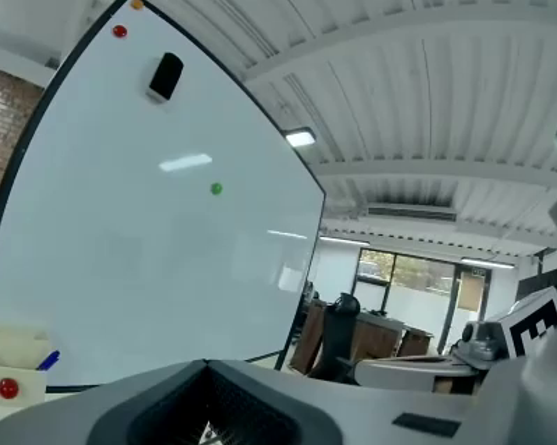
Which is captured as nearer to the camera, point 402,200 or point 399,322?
point 399,322

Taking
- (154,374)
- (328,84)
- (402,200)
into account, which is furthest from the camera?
(402,200)

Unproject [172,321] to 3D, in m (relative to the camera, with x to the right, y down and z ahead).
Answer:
(-0.252, 0.245, 0.435)

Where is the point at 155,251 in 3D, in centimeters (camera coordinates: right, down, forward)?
(-25.9, 5.9, 39.4)

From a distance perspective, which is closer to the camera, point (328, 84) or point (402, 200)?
point (328, 84)

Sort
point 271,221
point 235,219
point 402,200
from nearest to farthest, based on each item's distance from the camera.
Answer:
1. point 235,219
2. point 271,221
3. point 402,200

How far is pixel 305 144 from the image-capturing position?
215.7cm

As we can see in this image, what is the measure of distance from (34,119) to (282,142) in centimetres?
76.5

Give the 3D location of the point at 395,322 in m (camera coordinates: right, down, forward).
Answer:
(1.306, 1.003, 2.104)

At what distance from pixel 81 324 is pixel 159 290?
18.5 centimetres

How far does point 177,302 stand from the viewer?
17.65 inches

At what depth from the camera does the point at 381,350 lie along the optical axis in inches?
80.37

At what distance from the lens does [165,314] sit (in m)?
0.42

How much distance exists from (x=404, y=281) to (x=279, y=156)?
4927mm

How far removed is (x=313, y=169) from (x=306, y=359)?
2.67 metres

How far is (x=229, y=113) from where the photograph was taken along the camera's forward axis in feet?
1.88

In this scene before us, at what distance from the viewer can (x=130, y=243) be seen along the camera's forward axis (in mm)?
343

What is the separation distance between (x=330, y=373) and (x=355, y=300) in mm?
655

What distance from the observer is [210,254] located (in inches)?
20.98

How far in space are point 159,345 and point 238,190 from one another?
0.48 m

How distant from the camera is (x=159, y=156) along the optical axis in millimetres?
395

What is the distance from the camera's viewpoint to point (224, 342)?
61.2cm

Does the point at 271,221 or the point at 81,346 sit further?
the point at 271,221
